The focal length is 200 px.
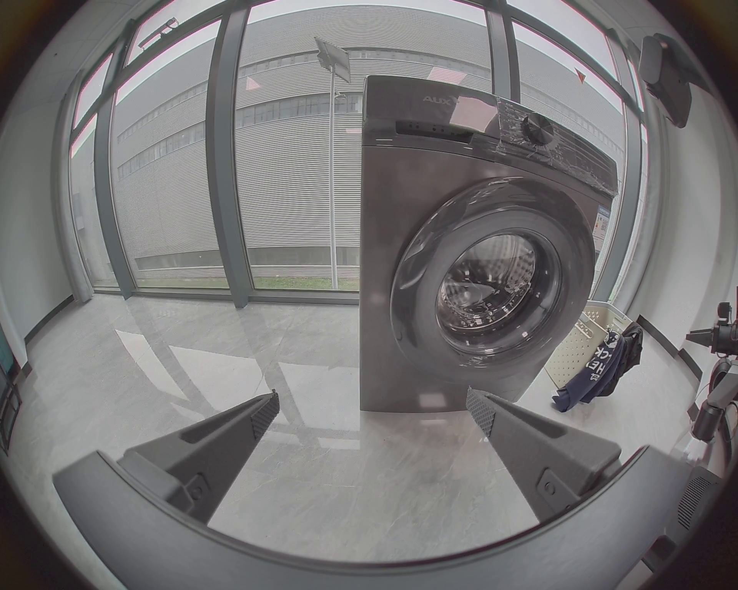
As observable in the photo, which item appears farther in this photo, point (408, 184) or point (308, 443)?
point (308, 443)

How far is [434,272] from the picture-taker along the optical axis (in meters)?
0.335

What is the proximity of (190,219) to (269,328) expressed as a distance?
3.022ft

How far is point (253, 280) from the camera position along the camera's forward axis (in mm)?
1219

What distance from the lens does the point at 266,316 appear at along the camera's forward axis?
1076 millimetres

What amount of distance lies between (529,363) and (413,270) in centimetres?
41.9

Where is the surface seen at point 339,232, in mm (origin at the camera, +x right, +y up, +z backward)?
(-159, 343, -1070)

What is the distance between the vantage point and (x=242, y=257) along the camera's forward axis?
3.598ft

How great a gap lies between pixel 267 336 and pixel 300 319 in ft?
0.676

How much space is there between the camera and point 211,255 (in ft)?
3.617

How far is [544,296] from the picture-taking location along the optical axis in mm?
386

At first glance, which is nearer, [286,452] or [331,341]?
[286,452]

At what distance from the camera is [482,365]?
0.447 m

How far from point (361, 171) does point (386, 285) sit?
20.6cm

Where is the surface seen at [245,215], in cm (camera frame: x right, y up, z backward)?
(-72.2, 46.6, -101.1)

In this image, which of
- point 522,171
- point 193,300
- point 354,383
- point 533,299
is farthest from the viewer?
point 193,300

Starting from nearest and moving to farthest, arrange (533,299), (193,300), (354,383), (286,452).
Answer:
1. (533,299)
2. (286,452)
3. (354,383)
4. (193,300)

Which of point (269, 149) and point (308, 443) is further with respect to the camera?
point (269, 149)

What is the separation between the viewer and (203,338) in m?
0.862

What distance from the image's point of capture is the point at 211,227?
39.92 inches

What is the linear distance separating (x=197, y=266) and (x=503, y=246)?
1676 millimetres

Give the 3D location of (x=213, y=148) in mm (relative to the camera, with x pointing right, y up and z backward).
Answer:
(-776, 733, -695)
